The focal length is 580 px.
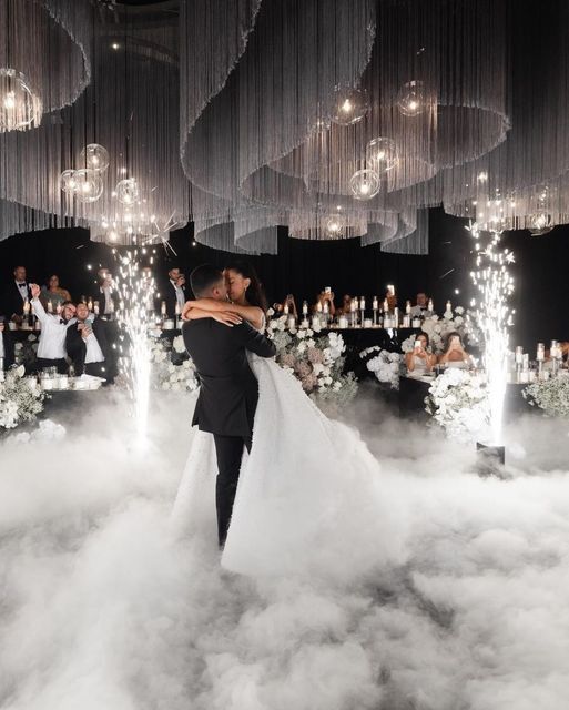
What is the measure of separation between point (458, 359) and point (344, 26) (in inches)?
180

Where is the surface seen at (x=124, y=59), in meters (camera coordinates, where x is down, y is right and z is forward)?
(-1.90, -1.03, 3.76)

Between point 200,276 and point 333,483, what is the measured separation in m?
1.26

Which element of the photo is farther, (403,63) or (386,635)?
(403,63)

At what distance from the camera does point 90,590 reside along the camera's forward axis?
256 cm

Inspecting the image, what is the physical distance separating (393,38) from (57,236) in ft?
26.5

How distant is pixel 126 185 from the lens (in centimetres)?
405

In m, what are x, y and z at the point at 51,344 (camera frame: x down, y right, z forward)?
(-0.13, -2.79, 7.00)

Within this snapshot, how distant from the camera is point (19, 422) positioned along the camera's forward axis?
5.15 metres

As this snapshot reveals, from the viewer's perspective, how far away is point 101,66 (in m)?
3.75

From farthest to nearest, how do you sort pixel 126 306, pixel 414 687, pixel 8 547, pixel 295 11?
pixel 126 306 > pixel 8 547 > pixel 295 11 > pixel 414 687

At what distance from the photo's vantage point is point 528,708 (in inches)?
69.5

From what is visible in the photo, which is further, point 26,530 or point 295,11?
point 26,530

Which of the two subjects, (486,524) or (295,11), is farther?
(486,524)

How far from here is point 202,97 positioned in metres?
2.62

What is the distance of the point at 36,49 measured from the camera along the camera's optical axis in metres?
2.69

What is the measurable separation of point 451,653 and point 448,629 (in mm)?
180

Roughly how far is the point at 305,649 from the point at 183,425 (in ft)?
12.9

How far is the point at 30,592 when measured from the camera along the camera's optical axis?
8.40ft

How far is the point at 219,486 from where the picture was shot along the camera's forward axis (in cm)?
302

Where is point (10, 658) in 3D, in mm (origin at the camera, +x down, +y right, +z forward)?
(1075, -971, 2070)

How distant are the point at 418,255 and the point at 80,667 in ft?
28.2

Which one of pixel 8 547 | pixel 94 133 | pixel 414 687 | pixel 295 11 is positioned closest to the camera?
pixel 414 687
